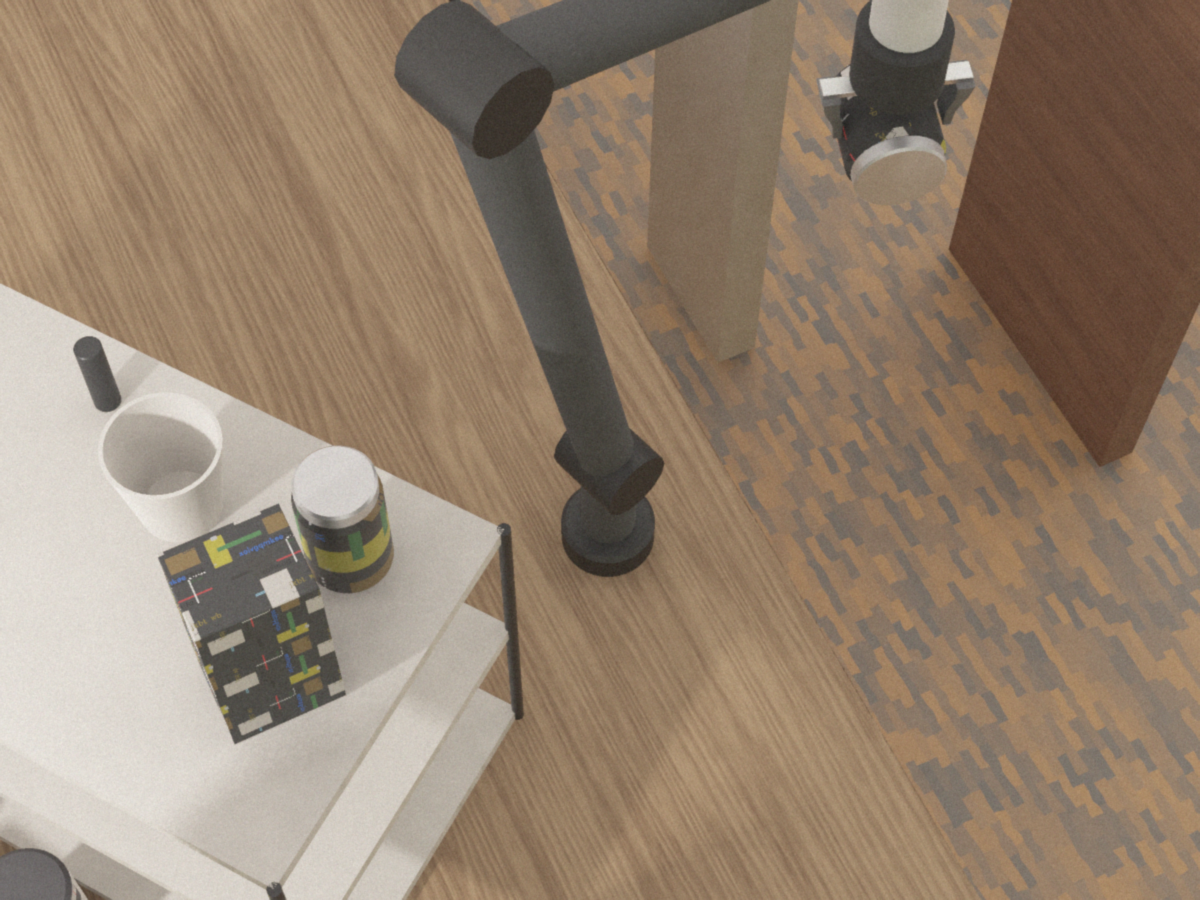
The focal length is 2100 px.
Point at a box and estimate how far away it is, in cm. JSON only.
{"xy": [255, 622], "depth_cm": 128.3}
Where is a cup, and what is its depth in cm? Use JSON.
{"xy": [166, 462], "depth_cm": 149.9}
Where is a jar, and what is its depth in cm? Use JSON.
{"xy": [342, 519], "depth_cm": 137.2}
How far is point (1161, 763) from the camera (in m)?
2.687
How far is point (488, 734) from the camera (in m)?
1.761
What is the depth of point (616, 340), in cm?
197.4
